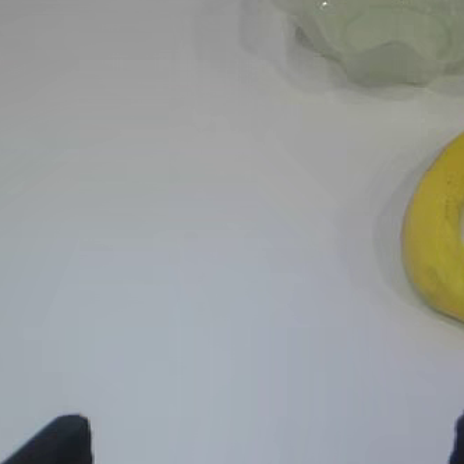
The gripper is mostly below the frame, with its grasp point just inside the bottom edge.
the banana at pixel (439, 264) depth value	39.7 cm
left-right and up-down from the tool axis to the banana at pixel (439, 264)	right by 10.1 cm, down by 6.0 cm
